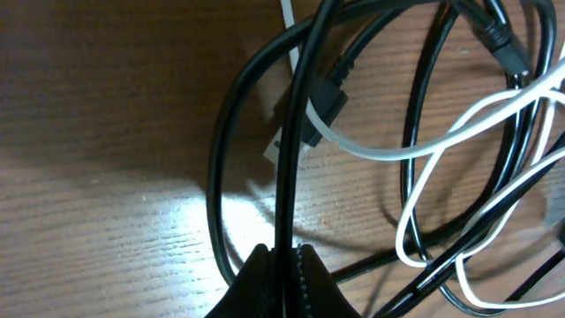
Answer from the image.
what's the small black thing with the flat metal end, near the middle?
It's a USB connector on the end of a cable.
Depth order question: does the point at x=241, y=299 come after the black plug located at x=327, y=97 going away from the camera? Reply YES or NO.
NO.
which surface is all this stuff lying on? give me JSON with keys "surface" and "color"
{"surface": "tabletop or floor", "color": "brown"}
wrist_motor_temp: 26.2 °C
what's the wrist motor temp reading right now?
The wrist motor is reading 26.2 °C.
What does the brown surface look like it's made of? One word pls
Wood
